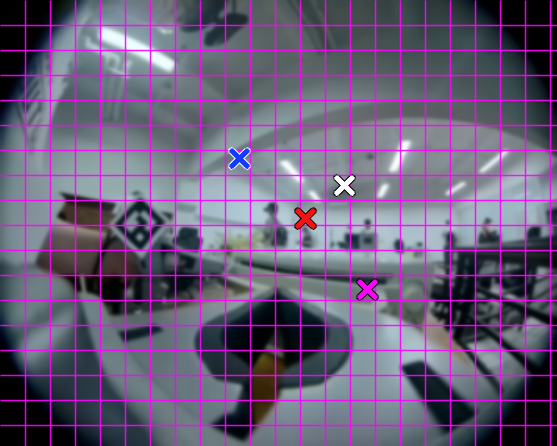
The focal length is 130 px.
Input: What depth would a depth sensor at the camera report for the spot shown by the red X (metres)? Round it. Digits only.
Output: 6.1
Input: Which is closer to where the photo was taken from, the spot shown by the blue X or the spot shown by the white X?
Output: spot shown by the blue X
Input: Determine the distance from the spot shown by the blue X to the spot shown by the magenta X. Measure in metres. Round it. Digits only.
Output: 2.0
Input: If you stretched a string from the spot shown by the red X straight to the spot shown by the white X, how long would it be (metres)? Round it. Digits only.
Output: 2.3
